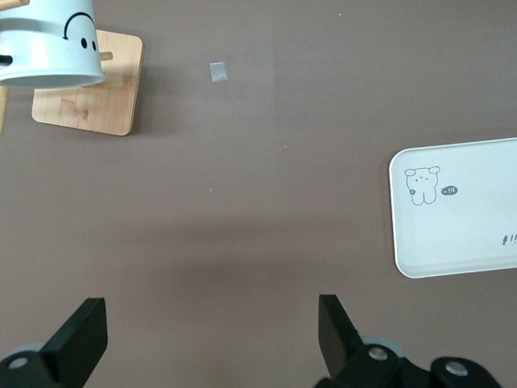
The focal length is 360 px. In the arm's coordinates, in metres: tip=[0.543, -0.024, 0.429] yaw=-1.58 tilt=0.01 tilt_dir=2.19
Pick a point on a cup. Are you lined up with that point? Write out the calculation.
Cup: pixel (45, 42)
Where the gripper would land: (233, 181)
Offset right in the picture ~ -0.145 m
Offset up in the picture ~ 0.156 m
Picture right, in the arm's axes = (cos(yaw), sin(yaw)) = (cos(-1.58), sin(-1.58)) = (-0.009, -1.000)
Picture up, in the arm's axes = (-sin(yaw), cos(yaw)) = (1.000, -0.009)
Move = offset right * picture right + offset up * picture up = -0.145 * (-0.009, -1.000) + 0.156 * (1.000, -0.009) = (0.157, 0.144) m
Goal = tip + move = (0.543, -0.024) + (0.157, 0.144) = (0.700, 0.120) m
Length of the move = sqrt(0.157**2 + 0.144**2) = 0.213 m
Lined up (within 0.02 m)? 0.213 >= 0.02, so no
